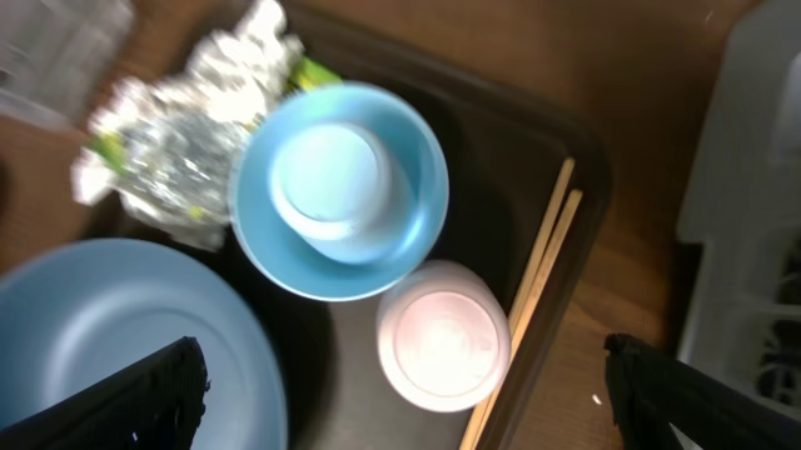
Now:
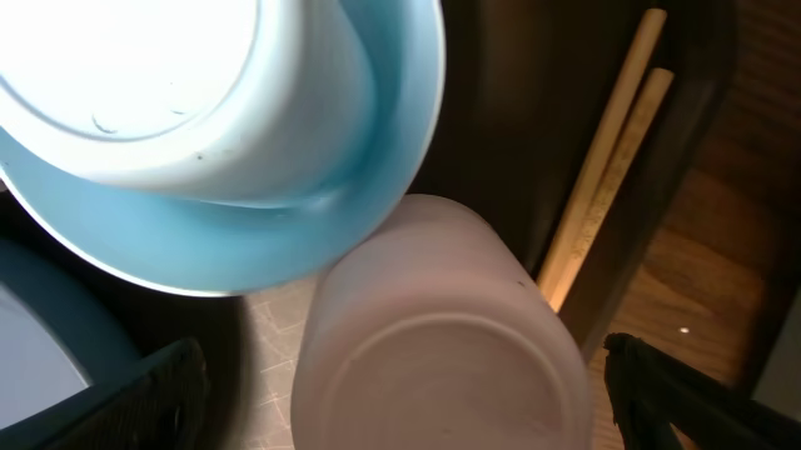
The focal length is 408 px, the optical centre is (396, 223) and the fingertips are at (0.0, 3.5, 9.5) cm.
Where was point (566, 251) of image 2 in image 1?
[525, 294]
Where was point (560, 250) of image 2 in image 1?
[521, 294]
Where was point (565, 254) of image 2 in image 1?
[525, 296]
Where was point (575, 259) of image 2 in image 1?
[532, 298]
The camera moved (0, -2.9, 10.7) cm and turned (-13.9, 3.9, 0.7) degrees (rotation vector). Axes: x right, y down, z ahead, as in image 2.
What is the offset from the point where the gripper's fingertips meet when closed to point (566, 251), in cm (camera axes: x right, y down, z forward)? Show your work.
Same point in image 1: (525, 294)
Lens distortion: small
With the camera's turn undone = (525, 294) rotated by (13.9, -3.9, -0.7) degrees = (494, 192)
Disparity in x = 494 - 566 = -72 px
Pixels from centre = 494 - 396 = 98 px
Depth = (focal length · move right - pixels from centre · move ahead) / disparity = (408 · 0 - 98 · 10.7) / (-72) = (0 - 1048.6) / (-72) = -1048.6 / (-72) = 14.6 cm
Right of the camera = (x - centre x) · depth / focal length = (566 - 396) · 14.6 / 408 = 6.1 cm
Down from the camera = (y - centre y) · depth / focal length = (251 - 223) · 14.6 / 408 = 1.0 cm
From the fingertips = (right, down, depth) - fingertips = (6.1, 1.0, 14.6) - (0.0, 3.5, 9.5) = (6.1, -2.5, 5.1) cm
Between the fingers? no
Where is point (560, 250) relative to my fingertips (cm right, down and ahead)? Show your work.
Same point in image 1: (521, 294)
Lens distortion: small
With the camera's turn undone = (521, 294) rotated by (13.9, -3.9, -0.7) degrees = (490, 193)
Disparity in x = 490 - 560 = -70 px
Pixels from centre = 490 - 396 = 94 px
Depth = (focal length · move right - pixels from centre · move ahead) / disparity = (408 · 0 - 94 · 10.7) / (-70) = (0 - 1005.8) / (-70) = -1005.8 / (-70) = 14.4 cm
Right of the camera = (x - centre x) · depth / focal length = (560 - 396) · 14.4 / 408 = 5.8 cm
Down from the camera = (y - centre y) · depth / focal length = (250 - 223) · 14.4 / 408 = 1.0 cm
From the fingertips = (right, down, depth) - fingertips = (5.8, 1.0, 14.4) - (0.0, 3.5, 9.5) = (5.8, -2.5, 4.9) cm
Between the fingers? no
